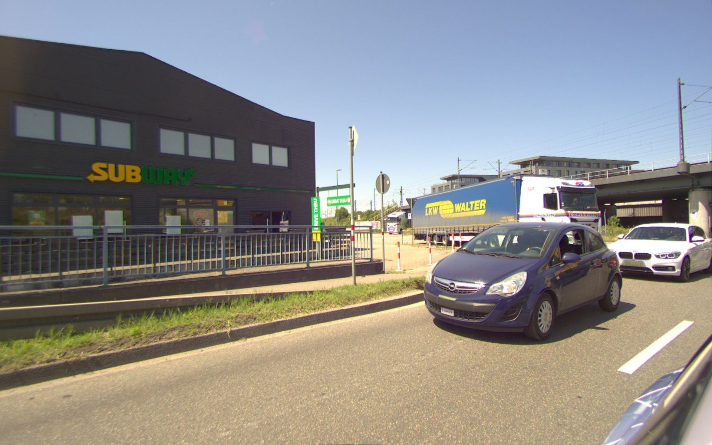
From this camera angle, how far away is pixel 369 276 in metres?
10.0

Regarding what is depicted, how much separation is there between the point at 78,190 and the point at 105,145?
1.94 metres

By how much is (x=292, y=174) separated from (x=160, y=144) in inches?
268

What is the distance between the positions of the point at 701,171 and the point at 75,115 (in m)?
50.0

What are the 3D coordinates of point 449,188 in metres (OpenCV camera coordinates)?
(7.22, -2.11, 27.15)

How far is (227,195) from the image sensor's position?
17.6 metres

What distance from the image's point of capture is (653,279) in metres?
9.05

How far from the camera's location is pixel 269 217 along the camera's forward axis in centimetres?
2311

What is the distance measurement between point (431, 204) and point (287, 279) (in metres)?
22.6

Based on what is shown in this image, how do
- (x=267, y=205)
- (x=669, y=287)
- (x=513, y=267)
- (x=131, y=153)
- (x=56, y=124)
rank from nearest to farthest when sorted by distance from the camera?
(x=513, y=267) → (x=669, y=287) → (x=56, y=124) → (x=131, y=153) → (x=267, y=205)

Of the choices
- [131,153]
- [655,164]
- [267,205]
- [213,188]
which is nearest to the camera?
[131,153]

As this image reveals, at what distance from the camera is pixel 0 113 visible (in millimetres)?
12023

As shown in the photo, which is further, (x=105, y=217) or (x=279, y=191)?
(x=279, y=191)

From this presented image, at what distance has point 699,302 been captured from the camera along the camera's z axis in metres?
6.67

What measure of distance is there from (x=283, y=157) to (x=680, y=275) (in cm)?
1674

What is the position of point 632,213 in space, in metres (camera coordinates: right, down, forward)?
(55.17, -0.99, 72.15)

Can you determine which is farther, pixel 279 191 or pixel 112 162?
pixel 279 191

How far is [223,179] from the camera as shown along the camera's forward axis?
57.2 ft

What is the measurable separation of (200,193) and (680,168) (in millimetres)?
44267

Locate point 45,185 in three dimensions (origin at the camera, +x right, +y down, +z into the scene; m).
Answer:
(-10.63, -1.08, 12.78)

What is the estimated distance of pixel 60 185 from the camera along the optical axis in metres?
13.1

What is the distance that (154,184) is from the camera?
1528cm

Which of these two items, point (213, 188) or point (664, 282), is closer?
point (664, 282)
